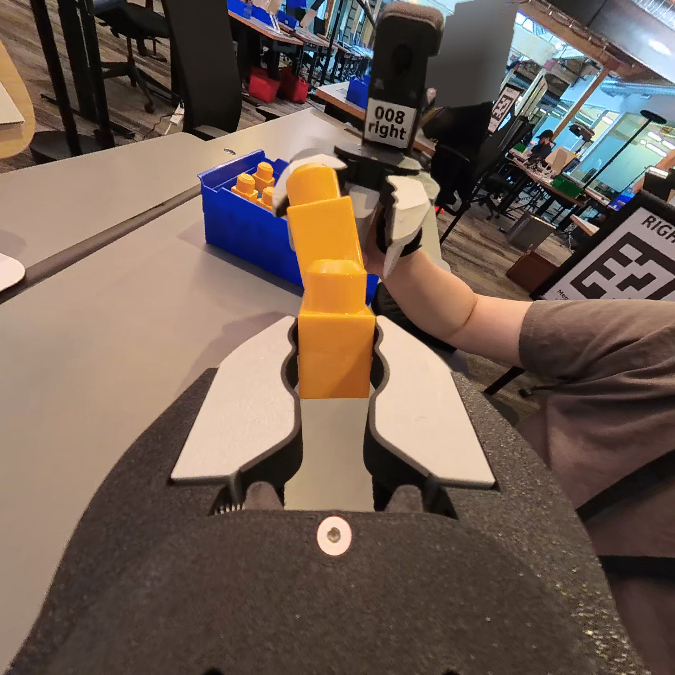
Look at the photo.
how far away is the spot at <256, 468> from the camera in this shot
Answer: 0.065 m
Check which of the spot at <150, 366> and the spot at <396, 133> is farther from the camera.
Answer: The spot at <150, 366>
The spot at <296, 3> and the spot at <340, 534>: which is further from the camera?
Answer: The spot at <296, 3>
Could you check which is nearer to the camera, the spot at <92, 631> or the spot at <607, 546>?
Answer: The spot at <92, 631>
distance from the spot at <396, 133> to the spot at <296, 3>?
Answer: 6.114 m
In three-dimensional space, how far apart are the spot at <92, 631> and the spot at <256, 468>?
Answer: 0.032 m
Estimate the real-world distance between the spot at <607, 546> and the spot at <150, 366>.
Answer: 0.496 m
